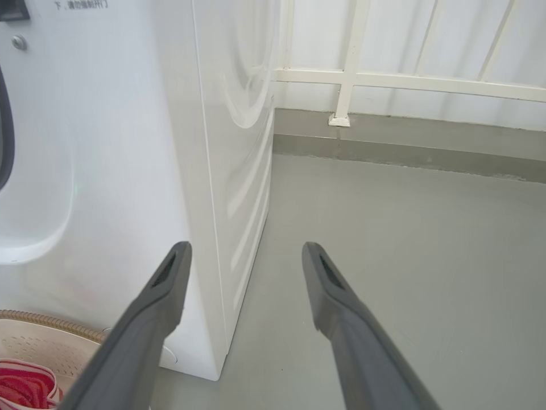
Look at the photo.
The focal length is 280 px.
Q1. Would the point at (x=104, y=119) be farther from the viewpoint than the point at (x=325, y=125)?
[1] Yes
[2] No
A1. 2

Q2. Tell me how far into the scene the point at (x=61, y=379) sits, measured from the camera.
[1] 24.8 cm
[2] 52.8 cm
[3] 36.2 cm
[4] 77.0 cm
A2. 3

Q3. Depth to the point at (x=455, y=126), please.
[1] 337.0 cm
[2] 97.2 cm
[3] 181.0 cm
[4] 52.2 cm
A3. 2

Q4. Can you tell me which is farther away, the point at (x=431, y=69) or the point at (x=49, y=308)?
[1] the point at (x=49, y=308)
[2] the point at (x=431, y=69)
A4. 2

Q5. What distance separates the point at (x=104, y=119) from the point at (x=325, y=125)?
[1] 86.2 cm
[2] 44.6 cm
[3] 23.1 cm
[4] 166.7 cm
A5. 1

